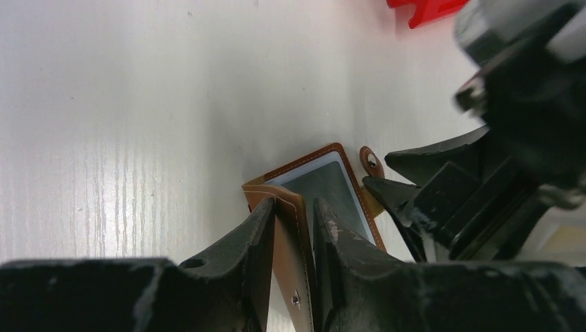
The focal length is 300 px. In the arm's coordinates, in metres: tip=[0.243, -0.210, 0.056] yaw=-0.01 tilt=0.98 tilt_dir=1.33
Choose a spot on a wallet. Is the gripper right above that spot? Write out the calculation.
Wallet: pixel (320, 171)
Going straight down, the gripper lands at: (293, 204)
Error right in the picture ≈ 0.034 m
Error up in the picture ≈ 0.018 m
Picture right, in the arm's axes = (cos(yaw), sin(yaw)) = (cos(-0.01), sin(-0.01)) = (1.000, -0.010)
Picture up, in the arm's axes = (-sin(yaw), cos(yaw)) = (0.010, 1.000)
Move = error right × picture right + error up × picture up = 0.034 × (1.000, -0.010) + 0.018 × (0.010, 1.000) = (0.034, 0.018) m
Target = tip + move = (0.243, -0.210) + (0.034, 0.018) = (0.277, -0.192) m
Distance to move = √(0.034² + 0.018²) = 0.038 m
Lined up (within 0.02 m)? 0.038 ≥ 0.02, so no
